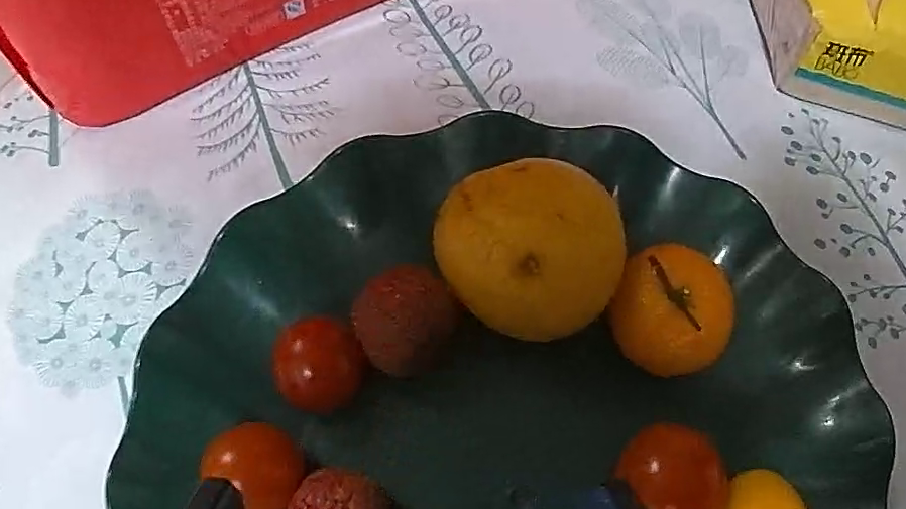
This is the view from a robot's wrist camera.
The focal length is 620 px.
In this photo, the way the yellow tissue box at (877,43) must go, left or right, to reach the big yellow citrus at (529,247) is left.
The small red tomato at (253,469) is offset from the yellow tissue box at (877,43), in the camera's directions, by 0.242m left, 0.160m down and 0.024m back.
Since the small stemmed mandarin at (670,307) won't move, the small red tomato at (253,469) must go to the right in the image to meet it.
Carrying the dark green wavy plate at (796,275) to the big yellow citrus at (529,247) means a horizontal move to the left in the frame.
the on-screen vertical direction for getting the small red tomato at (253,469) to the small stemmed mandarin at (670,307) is up
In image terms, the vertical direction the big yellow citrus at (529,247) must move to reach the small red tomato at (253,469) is down.
